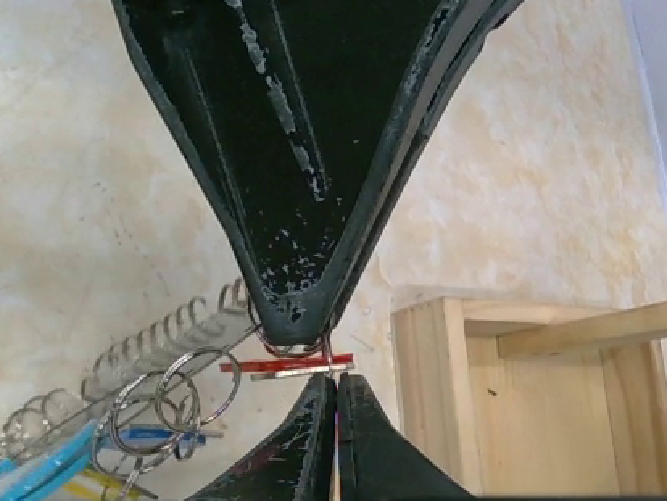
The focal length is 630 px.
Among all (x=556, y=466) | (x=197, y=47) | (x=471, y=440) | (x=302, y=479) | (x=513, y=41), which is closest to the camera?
(x=302, y=479)

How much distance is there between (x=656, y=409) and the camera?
1.560 feet

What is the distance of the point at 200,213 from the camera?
0.358m

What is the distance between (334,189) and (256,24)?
1.34 inches

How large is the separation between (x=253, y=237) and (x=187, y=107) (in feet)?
0.098

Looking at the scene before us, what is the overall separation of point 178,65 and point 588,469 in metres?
0.464

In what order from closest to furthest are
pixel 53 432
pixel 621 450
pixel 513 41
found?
pixel 53 432 < pixel 621 450 < pixel 513 41

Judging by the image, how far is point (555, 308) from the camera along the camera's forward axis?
428 mm

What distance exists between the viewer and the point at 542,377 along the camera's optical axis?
0.473 metres

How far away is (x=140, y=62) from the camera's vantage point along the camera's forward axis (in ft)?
0.416

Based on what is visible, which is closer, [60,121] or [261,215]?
[261,215]

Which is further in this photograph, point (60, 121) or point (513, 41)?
point (513, 41)

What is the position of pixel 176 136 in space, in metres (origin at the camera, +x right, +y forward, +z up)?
(-0.032, 0.133, 0.023)

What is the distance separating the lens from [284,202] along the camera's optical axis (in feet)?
0.436

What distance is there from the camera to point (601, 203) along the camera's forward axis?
1.946ft

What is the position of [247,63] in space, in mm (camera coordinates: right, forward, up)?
(-17, 127, 36)

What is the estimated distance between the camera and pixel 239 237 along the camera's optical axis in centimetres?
13.9

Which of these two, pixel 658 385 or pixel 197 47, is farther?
pixel 658 385

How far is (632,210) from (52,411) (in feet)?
1.821

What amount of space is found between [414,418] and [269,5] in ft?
1.006

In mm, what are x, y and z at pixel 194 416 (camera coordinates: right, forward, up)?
(-70, 313, -83)

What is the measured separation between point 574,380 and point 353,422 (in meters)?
0.436

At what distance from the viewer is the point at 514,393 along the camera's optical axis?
0.452 meters
